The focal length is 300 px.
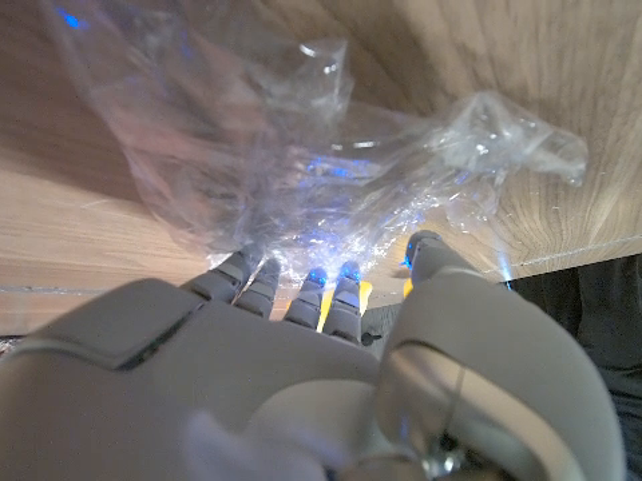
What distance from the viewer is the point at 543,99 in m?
0.104

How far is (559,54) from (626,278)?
1.417m

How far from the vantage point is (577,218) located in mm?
255

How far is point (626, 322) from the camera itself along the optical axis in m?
1.016

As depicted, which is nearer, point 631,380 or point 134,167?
point 134,167

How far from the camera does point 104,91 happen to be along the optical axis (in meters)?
0.074

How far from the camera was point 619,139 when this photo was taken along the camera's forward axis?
5.41 inches

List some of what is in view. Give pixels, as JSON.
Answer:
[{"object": "bunched film", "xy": [288, 147]}]

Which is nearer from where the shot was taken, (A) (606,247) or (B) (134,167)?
(B) (134,167)

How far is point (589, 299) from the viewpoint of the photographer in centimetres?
117.0

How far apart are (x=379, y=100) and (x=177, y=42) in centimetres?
5.5

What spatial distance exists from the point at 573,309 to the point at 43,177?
170.7cm

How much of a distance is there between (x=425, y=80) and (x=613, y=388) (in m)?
1.357

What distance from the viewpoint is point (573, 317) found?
4.216 feet

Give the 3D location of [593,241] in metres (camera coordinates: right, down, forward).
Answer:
(0.336, 0.001, 0.367)

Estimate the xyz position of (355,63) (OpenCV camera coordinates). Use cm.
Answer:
(0.9, -4.2, 7.9)

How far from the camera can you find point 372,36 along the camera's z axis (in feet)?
0.241

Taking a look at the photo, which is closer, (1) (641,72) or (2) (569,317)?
(1) (641,72)
